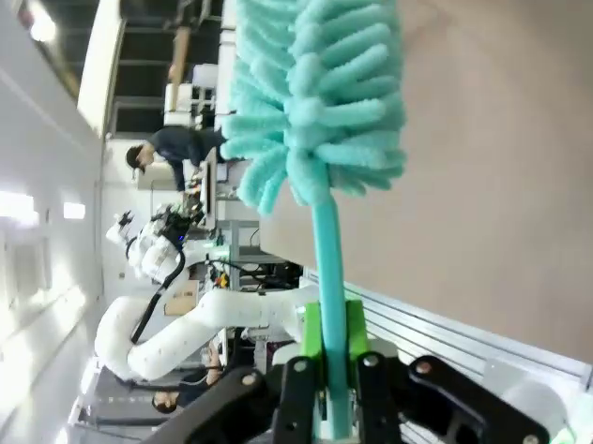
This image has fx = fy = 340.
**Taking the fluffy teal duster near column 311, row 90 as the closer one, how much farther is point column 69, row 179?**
Around 3.79 meters

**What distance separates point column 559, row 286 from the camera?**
Around 0.27 meters

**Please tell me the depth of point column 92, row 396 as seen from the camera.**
Around 3.84 meters

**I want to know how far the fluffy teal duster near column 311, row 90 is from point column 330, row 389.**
Around 0.11 meters

